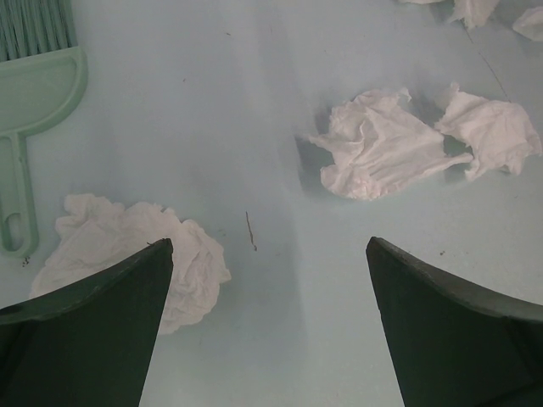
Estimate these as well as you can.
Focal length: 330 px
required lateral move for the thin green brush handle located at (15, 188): left
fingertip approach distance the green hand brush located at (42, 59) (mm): 134
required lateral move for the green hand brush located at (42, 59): left
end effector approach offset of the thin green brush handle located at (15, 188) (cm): 5.8
